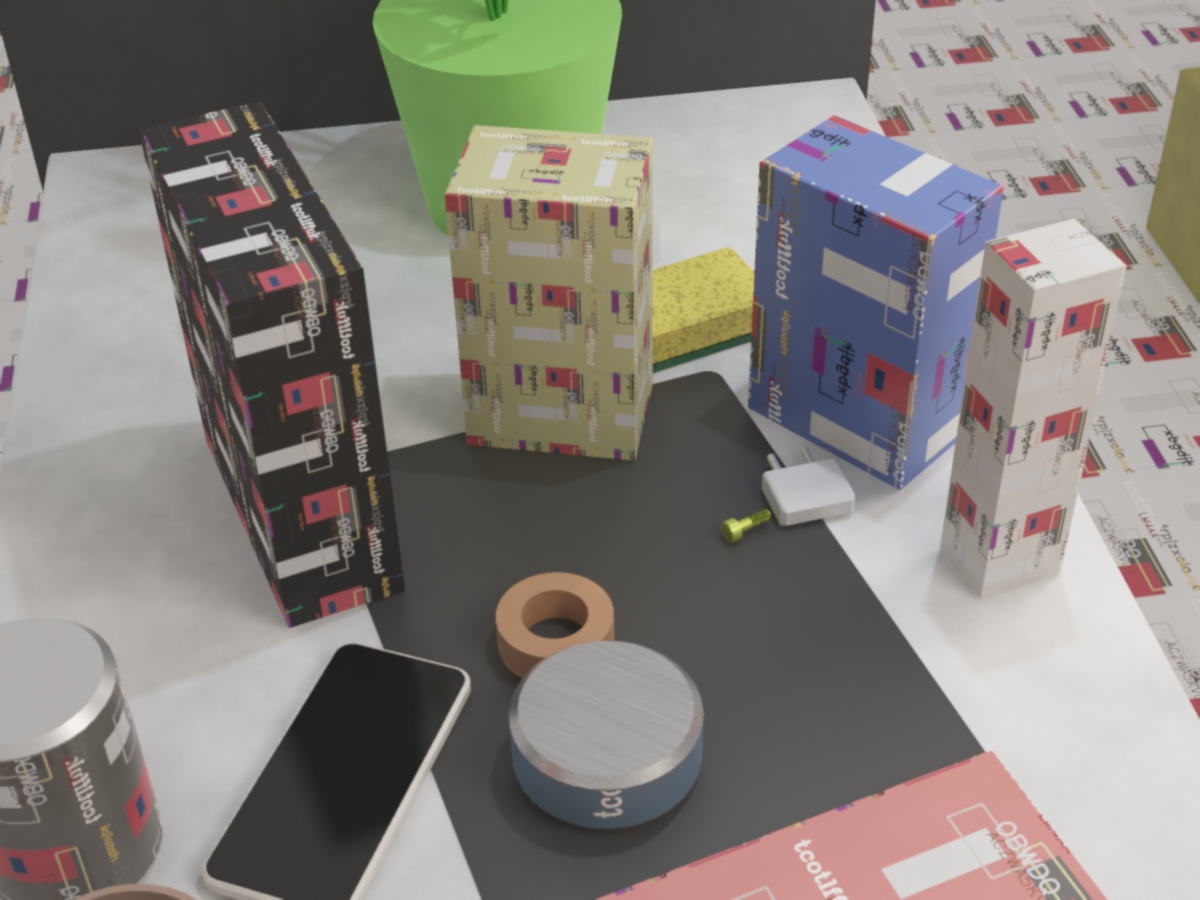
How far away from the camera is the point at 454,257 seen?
0.875 m

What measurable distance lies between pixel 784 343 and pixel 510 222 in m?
0.167

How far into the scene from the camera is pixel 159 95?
118.0 cm

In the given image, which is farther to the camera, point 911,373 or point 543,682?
point 911,373

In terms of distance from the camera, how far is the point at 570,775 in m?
0.741

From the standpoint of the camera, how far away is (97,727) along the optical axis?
2.230 ft

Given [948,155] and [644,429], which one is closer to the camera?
[644,429]

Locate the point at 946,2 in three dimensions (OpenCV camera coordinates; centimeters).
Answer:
(58.2, -75.1, 295.6)

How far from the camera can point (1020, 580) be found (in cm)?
86.4

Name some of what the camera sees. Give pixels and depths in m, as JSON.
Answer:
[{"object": "can", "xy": [606, 734], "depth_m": 0.756}]

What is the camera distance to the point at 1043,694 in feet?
2.675

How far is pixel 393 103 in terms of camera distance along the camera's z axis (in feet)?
3.973

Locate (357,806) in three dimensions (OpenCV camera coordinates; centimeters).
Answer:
(-10.5, 15.4, 76.3)

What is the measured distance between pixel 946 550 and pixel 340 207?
1.557 ft

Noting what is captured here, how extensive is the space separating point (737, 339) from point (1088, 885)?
0.399 metres

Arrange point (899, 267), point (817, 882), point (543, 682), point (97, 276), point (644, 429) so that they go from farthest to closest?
point (97, 276) > point (644, 429) > point (899, 267) > point (543, 682) > point (817, 882)

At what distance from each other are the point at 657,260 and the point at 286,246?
0.370 metres

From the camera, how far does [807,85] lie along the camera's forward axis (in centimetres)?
124.7
